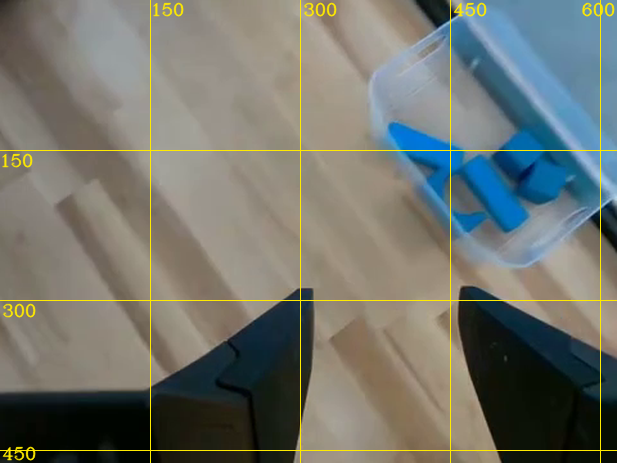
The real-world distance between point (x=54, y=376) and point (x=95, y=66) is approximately 0.292 m.
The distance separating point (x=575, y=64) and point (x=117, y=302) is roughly 1.679 m.
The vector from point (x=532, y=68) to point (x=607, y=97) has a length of 1.411 m.
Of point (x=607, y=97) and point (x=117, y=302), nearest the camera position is point (x=117, y=302).
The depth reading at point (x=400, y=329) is 0.377 m.
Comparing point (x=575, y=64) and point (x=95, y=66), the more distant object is point (x=575, y=64).
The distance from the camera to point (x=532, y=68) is 0.350 m.
